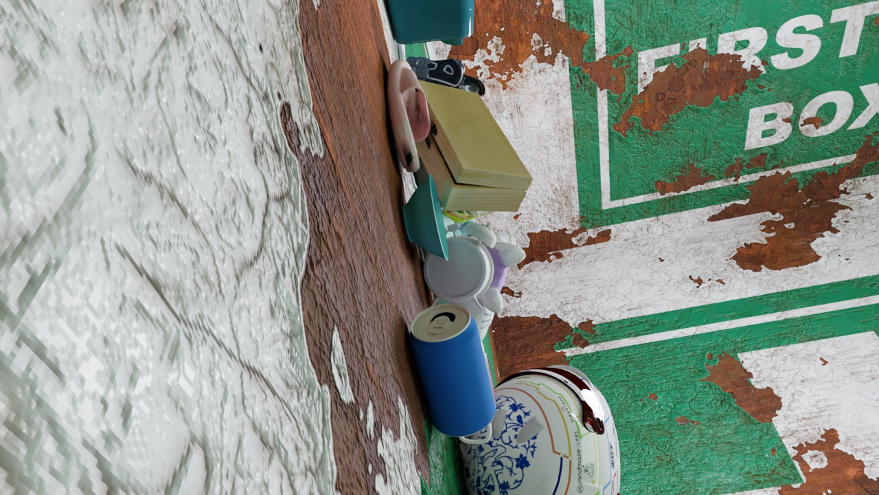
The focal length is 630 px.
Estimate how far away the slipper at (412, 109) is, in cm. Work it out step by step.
Edges: (398, 59), (417, 171)
Real size across the line of sight ≈ 16.9 cm
Size in pixels = √((417 − 398)² + (171 − 59)²) = 114 px
Depth = focal length × real size / size in pixels = 630 × 16.9 / 114 = 93.4 cm
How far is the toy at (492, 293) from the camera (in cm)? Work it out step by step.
Edges: (481, 240), (482, 338)
Real size across the line of sight ≈ 16.6 cm
Size in pixels = √((482 − 481)² + (338 − 240)²) = 98 px
Depth = focal length × real size / size in pixels = 630 × 16.6 / 98 = 106.7 cm
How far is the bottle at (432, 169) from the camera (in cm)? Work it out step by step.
Edges: (436, 149), (440, 206)
Real size across the line of sight ≈ 9.8 cm
Size in pixels = √((440 − 436)² + (206 − 149)²) = 57 px
Depth = focal length × real size / size in pixels = 630 × 9.8 / 57 = 108.3 cm
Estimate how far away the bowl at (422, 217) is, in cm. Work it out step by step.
Edges: (427, 174), (439, 257)
Real size across the line of sight ≈ 11.6 cm
Size in pixels = √((439 − 427)² + (257 − 174)²) = 84 px
Depth = focal length × real size / size in pixels = 630 × 11.6 / 84 = 87.0 cm
